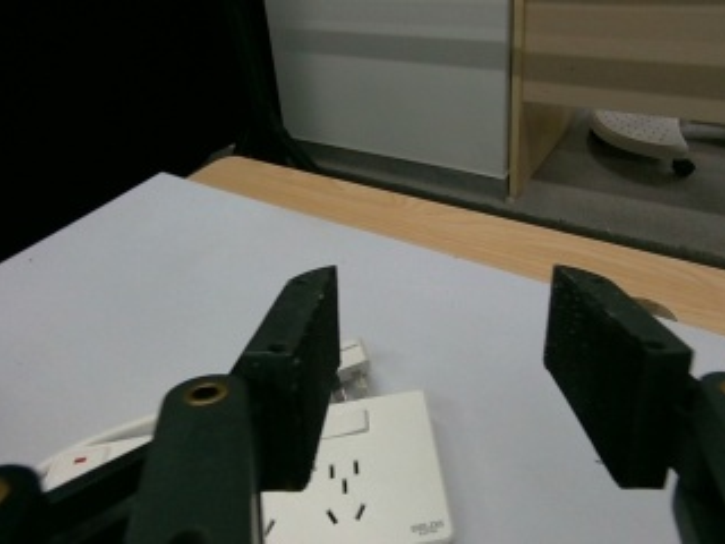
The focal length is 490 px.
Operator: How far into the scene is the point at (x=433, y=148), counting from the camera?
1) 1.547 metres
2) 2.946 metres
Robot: 1
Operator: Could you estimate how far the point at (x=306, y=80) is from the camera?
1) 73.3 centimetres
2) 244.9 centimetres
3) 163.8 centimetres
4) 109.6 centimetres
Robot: 3
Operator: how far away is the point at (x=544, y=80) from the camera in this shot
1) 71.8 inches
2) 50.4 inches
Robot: 2
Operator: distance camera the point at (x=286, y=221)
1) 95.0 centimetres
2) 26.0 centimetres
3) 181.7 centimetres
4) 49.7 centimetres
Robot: 4
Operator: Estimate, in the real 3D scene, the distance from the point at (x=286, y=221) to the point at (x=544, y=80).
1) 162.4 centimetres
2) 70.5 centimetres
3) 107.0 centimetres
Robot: 3
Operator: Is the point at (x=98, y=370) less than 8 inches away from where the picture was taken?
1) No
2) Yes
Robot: 1
